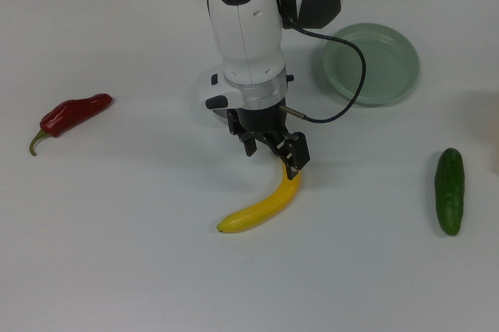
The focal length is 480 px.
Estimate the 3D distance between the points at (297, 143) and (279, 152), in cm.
4.3
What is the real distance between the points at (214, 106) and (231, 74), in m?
0.059
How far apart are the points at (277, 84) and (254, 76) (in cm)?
4.1
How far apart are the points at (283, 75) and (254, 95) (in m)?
0.049
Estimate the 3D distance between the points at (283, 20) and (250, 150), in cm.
25.7
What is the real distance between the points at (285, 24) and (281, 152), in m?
0.197
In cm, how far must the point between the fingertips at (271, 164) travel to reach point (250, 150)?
4.5
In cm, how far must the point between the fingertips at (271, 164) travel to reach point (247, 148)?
5.0
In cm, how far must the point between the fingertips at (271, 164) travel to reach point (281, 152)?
7.7
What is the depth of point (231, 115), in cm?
77.3
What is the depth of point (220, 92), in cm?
64.9
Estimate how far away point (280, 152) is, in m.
0.746
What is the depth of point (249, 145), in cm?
82.3
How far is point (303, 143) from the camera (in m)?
0.725
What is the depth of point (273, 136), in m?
0.731
